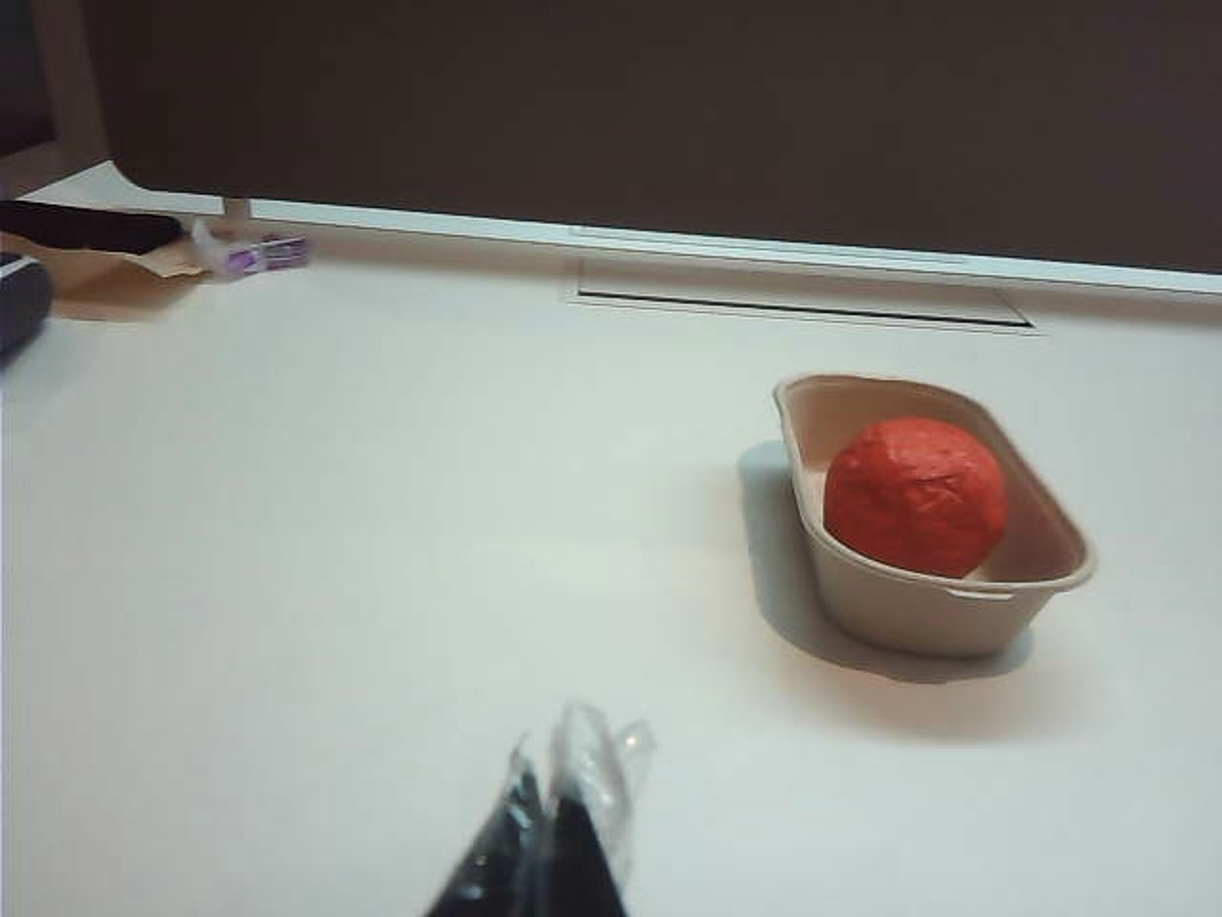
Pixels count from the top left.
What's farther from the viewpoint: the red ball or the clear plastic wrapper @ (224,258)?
The clear plastic wrapper

